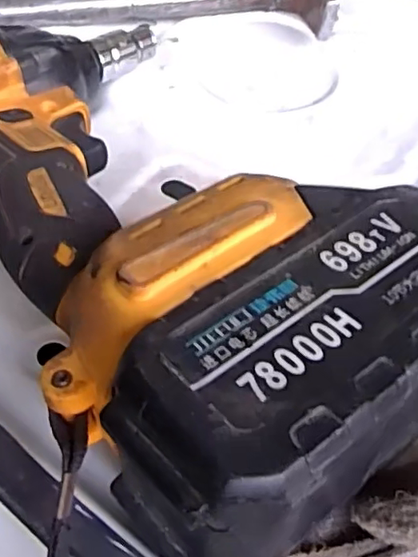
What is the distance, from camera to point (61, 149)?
23.0 centimetres

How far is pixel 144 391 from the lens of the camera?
12.7 centimetres

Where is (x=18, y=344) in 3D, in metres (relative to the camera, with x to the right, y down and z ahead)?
(-0.074, 0.026, 0.221)

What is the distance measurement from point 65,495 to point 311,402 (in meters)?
0.07

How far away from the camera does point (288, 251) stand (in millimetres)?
160

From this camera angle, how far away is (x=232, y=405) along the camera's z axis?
126mm

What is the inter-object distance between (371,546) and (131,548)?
7.0 cm

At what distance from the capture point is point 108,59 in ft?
0.98

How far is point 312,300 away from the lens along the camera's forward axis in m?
0.15

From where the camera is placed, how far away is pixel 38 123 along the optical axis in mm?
242

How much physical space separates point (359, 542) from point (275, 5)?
30.6 centimetres

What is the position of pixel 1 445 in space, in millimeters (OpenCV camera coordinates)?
(-68, 55, 183)

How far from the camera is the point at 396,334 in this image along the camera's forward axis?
14.3cm

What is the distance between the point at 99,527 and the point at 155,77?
0.801ft

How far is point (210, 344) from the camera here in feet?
0.45

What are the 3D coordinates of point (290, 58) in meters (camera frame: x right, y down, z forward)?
(0.044, -0.124, 0.360)
